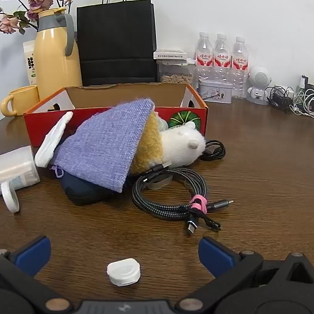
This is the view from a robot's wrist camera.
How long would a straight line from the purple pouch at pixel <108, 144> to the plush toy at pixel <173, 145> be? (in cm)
9.1 centimeters
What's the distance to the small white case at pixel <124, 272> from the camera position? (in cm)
17.9 centimeters
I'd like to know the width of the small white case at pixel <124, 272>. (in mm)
27 millimeters
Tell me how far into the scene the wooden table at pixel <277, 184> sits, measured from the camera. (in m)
0.283 meters
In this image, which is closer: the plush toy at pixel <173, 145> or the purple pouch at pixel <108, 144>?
The purple pouch
